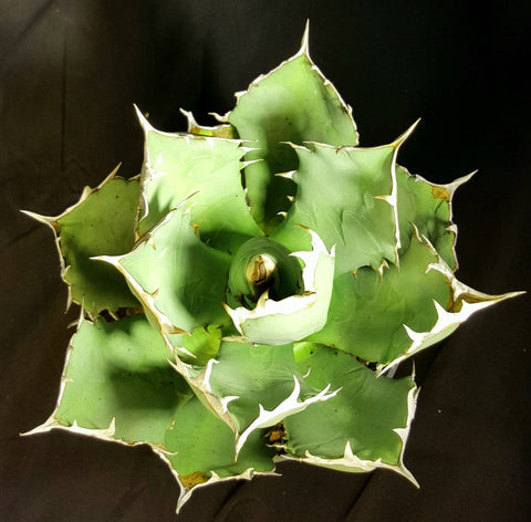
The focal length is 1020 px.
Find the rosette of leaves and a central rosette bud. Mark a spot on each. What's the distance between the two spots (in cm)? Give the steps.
Rosette of leaves: at (257, 289), depth ≈ 48.3 cm
Central rosette bud: at (264, 272), depth ≈ 47.4 cm
Offset across the image ≈ 0.9 cm
Depth offset = 48.3 − 47.4 = 0.9 cm
Total distance = √(offset across the image² + depth offset²) = √(0.9² + 0.9²) = 1.3 cm
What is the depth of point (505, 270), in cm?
59.6
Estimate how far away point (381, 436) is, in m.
0.476
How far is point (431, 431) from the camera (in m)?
0.601
